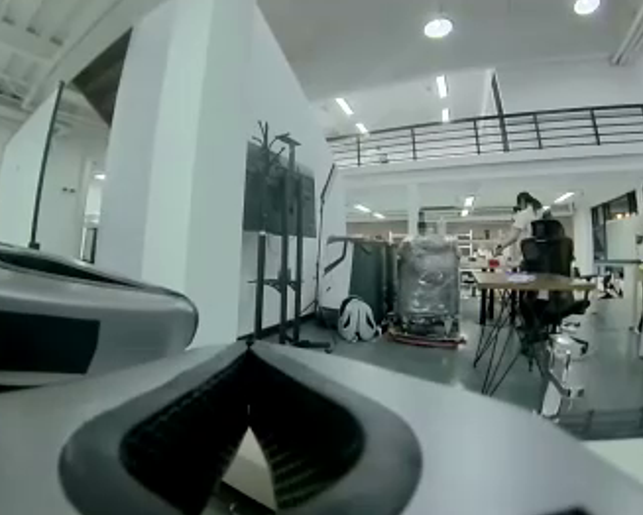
| point (400, 69) camera range | 5.66 m |
| point (132, 18) camera range | 1.26 m |
| point (175, 114) camera range | 0.77 m |
| point (16, 85) camera range | 1.81 m |
| point (138, 256) camera range | 1.24 m |
